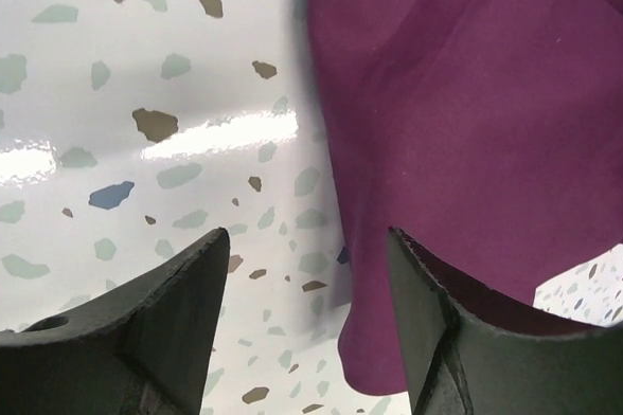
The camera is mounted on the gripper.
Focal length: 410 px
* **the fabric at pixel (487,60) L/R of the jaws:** Right.
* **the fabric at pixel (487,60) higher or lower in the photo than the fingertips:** Higher.
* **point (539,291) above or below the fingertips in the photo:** Below.
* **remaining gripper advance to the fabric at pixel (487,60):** 10cm.
